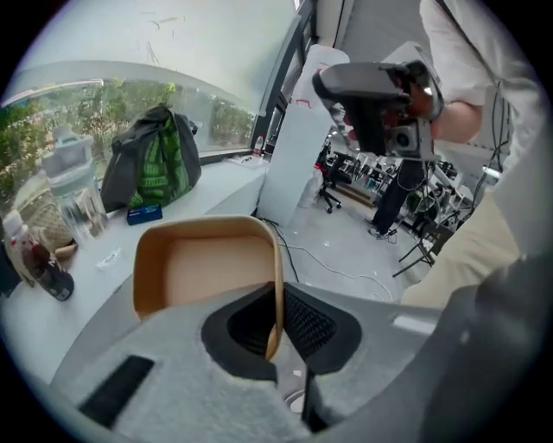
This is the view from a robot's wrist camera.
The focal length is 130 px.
By my estimate, the point at column 235, row 158 is 89.4 cm from the camera.
Of the point at column 303, row 225 and the point at column 288, row 107, the camera is farther from the point at column 303, row 225.
The distance separating the point at column 237, row 260 and the point at column 295, row 181 is roughly 81.2 cm.
Of the point at column 237, row 260 and the point at column 298, row 272, the more distant from the viewpoint is the point at column 298, row 272.
The actual distance between the point at column 303, row 225 and the point at column 298, row 272 is close to 50.9 cm.
The distance between the camera and the point at column 295, row 181 comes out to 86.8 cm.
Relative to the camera, the point at column 173, row 287 sits at a depth of 13.0 cm.
